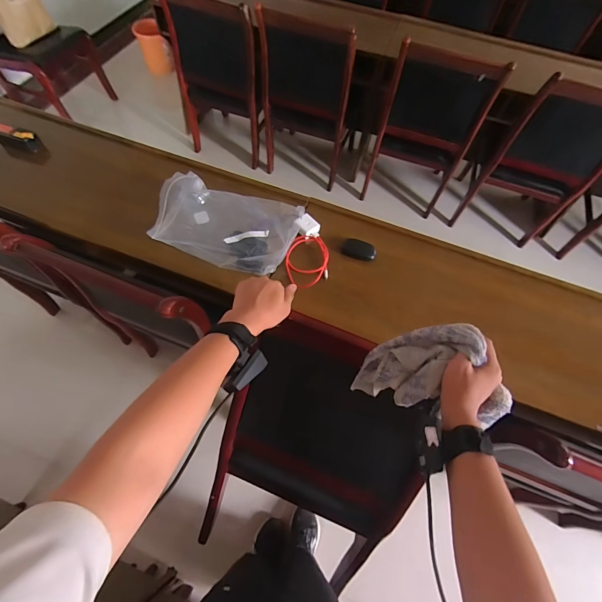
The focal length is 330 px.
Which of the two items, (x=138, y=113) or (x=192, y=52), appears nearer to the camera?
(x=192, y=52)

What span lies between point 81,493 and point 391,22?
6.538ft

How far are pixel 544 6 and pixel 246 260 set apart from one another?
2.228 m

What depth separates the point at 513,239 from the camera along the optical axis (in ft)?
6.338

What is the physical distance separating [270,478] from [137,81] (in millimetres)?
2286

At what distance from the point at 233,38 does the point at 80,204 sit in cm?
136.2

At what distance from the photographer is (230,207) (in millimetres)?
907

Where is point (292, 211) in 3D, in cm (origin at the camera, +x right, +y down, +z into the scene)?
(-2.3, -24.8, 92.4)

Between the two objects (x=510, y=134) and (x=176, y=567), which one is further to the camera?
(x=510, y=134)

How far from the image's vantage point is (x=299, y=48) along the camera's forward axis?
1666 mm

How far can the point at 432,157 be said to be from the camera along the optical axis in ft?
5.390

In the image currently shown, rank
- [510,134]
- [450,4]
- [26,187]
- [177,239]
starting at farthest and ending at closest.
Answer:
[450,4]
[510,134]
[26,187]
[177,239]

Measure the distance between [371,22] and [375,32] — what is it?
46 millimetres

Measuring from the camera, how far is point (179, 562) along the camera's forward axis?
3.608 feet

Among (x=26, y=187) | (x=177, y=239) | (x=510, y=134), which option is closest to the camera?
(x=177, y=239)

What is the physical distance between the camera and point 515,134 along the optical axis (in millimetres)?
1443

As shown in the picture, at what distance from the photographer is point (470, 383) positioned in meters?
0.458

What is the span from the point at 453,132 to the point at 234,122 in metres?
1.280

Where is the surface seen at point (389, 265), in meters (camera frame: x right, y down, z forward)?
(0.248, -0.099, 0.937)

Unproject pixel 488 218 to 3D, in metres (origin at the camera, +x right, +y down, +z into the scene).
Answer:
(1.072, -0.468, 1.908)

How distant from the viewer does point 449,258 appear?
97.3 cm

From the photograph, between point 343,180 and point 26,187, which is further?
point 343,180

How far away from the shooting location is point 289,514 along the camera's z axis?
3.896ft
